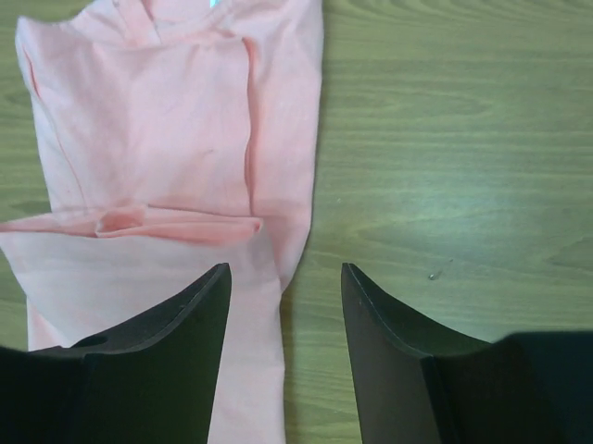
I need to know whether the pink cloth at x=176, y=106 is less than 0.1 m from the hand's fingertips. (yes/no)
No
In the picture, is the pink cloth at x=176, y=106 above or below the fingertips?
Above
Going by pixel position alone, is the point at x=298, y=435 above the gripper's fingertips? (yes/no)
No
